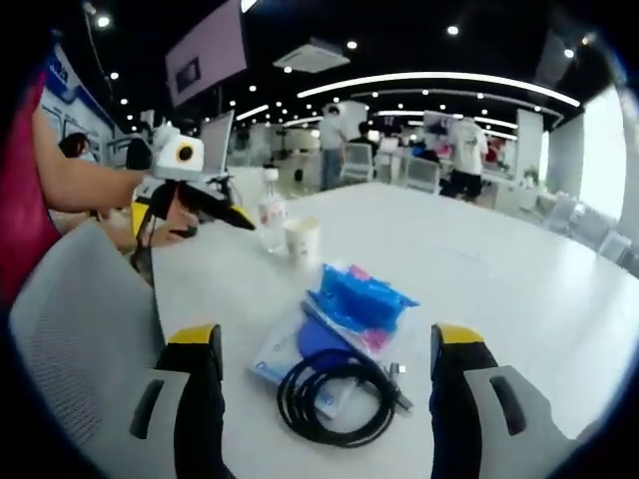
<question>Taking the cup as reference, does the mouse lie to the right or left of it in the picture?</question>
<answer>left</answer>
<question>width of the cup more than 12 centimeters?</question>
<answer>no</answer>
<question>What should the robot do to move the bottle at pixel column 272, row 209 to where the mouse at pixel column 187, row 234 is? Give the distances along the camera's left/right, up/down and forward/back.</question>
<answer>28.6 centimeters left / 5.0 centimeters down / 9.8 centimeters forward</answer>
